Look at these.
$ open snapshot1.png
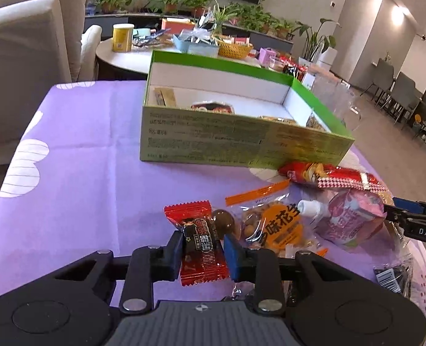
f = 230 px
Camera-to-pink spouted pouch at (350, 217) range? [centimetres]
20.0 cm
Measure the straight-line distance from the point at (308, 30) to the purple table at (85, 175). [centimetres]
330.9 cm
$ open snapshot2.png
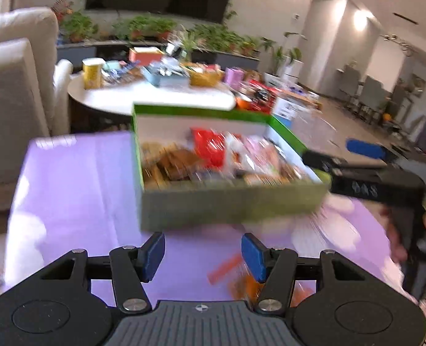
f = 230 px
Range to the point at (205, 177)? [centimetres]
29.4 cm
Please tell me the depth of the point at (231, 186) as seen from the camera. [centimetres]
23.4 cm
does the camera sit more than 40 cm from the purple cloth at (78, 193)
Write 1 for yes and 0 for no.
0
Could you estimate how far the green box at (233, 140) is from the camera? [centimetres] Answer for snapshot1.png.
25.2 cm
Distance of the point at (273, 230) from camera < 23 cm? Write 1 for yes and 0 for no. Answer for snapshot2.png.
0
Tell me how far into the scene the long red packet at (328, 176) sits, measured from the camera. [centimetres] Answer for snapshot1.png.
20.8 cm
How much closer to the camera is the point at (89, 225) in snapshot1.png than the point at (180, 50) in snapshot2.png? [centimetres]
97.7 cm
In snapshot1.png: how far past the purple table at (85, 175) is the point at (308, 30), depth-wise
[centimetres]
227.9 cm
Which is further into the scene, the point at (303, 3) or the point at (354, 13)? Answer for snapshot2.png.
The point at (354, 13)
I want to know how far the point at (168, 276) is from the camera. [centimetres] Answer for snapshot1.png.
9.0 cm
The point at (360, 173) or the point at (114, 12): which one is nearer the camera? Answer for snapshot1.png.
The point at (360, 173)
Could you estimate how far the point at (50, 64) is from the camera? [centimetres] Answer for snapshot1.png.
40.4 cm
